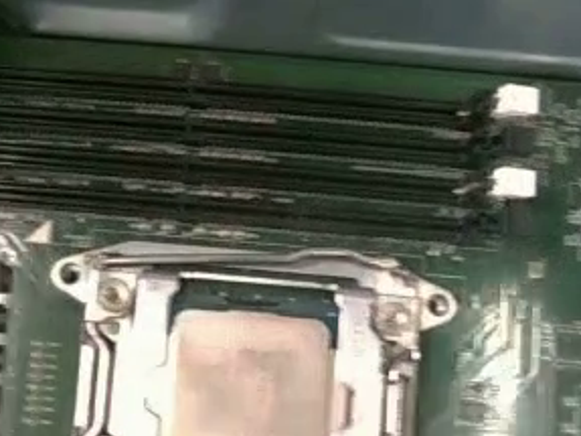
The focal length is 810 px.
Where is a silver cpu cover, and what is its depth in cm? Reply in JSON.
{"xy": [266, 406], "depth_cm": 19.4}
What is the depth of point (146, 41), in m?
0.214
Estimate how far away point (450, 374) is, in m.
0.203
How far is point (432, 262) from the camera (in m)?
0.206
